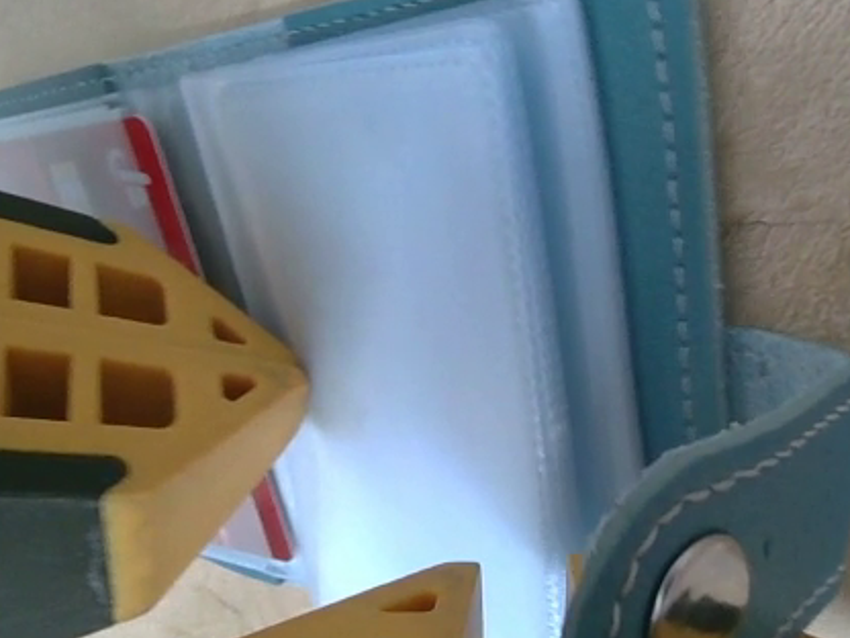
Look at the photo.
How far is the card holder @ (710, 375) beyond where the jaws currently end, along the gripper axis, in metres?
The card holder @ (710, 375): 0.006 metres.
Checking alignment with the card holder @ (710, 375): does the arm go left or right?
Right, that's it.
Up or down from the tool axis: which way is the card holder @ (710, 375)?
Move the gripper up.
